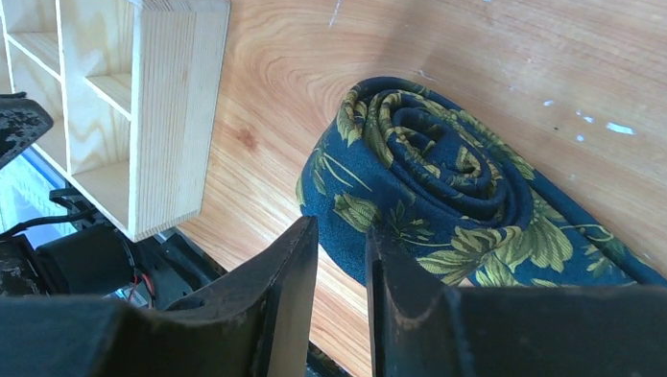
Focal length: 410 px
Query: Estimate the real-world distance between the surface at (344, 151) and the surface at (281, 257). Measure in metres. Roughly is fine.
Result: About 0.05 metres.
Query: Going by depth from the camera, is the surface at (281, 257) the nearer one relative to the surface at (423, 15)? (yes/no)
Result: Yes.
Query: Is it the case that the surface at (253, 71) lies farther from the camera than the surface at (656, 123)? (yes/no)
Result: Yes.
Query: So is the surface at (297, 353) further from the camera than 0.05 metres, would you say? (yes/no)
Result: Yes.
